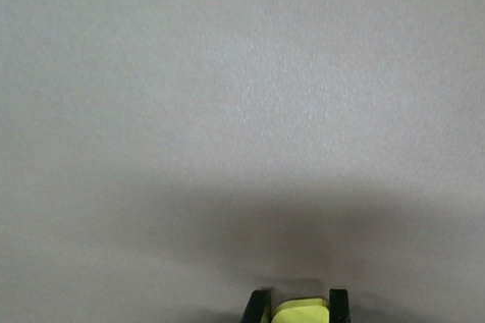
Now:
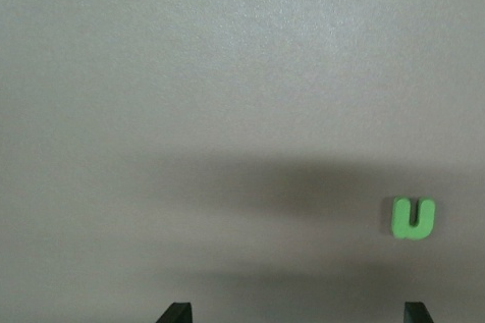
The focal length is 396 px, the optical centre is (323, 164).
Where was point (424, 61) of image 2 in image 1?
[442, 310]
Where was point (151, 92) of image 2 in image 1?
[74, 308]
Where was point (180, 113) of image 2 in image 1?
out of view
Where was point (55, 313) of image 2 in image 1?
out of view
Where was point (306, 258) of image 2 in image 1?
out of view
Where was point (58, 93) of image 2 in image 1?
out of view
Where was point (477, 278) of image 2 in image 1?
out of view
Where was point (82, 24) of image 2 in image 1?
out of view
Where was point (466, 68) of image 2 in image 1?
out of view
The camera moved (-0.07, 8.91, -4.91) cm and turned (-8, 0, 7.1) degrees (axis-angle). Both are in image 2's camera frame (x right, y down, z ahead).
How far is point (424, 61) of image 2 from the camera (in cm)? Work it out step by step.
Same point in image 1: (442, 310)
Lens distortion: small
Without the rotation = (442, 310) rotated by (8, 0, -7.1) degrees = (451, 235)
Parallax in y = 235 - 61 = 174 px
Pixels from centre = 235 - 164 = 71 px
Depth = (focal length · move down - pixels from centre · move ahead) / parallax = (396 · 8.91 - 71 · (-4.91)) / 174 = (3528.36 - (-348.61)) / 174 = 3876.97 / 174 = 22.3 cm
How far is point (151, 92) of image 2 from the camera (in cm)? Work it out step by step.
Same point in image 1: (74, 308)
Lens distortion: small
Without the rotation = (74, 308) rotated by (8, 0, -7.1) degrees = (101, 276)
Parallax in y = 276 - 92 = 184 px
Pixels from centre = 276 - 164 = 112 px
Depth = (focal length · move down - pixels from centre · move ahead) / parallax = (396 · 8.91 - 112 · (-4.91)) / 184 = (3528.36 - (-549.92)) / 184 = 4078.28 / 184 = 22.2 cm
